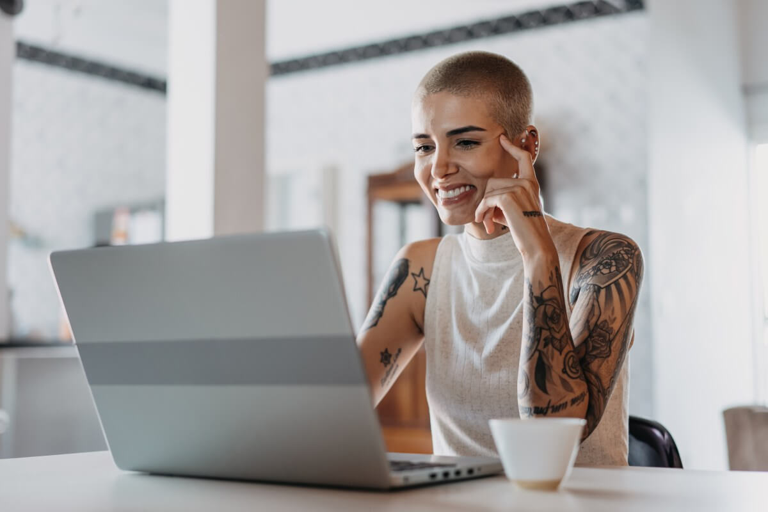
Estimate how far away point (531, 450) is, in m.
0.749
